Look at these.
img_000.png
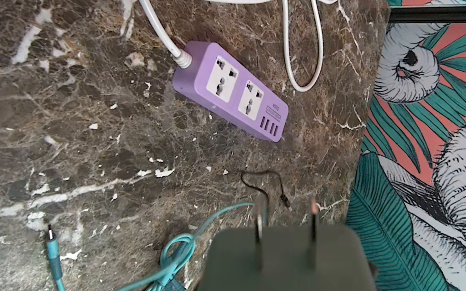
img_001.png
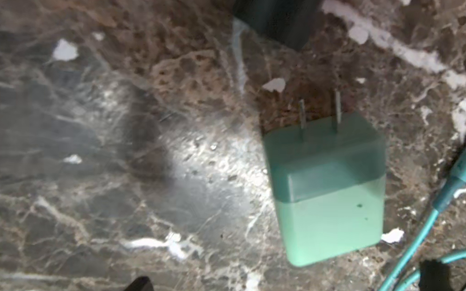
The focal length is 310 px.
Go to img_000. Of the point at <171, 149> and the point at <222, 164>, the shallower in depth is the point at <171, 149>.
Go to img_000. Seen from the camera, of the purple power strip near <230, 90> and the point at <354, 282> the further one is the purple power strip near <230, 90>.
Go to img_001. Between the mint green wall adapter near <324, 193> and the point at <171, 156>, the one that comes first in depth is the mint green wall adapter near <324, 193>.
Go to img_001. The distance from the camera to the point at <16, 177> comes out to 125 millimeters.
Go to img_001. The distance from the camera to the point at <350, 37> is 107 millimeters.
